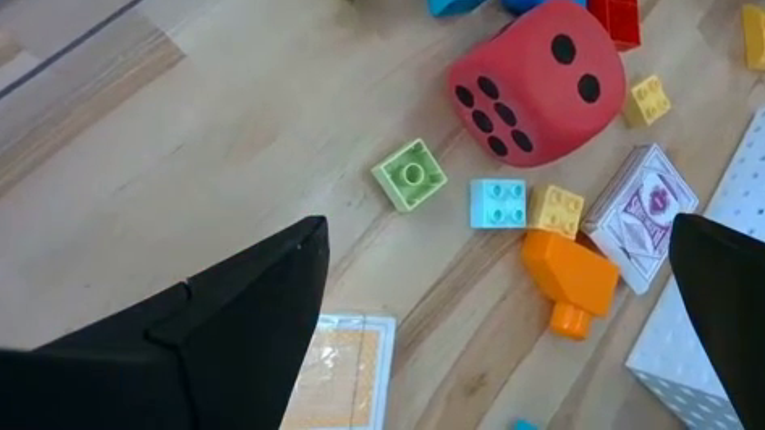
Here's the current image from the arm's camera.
In order to be centred horizontally, the red soft die at (537,80) would have to be shifted to the left.
Carrying the scattered small plastic blocks at (408,172) to the red soft die at (537,80) means a horizontal move to the right in the frame.
The scattered small plastic blocks at (408,172) is the target; the vertical direction the red soft die at (537,80) needs to travel in the image is down.
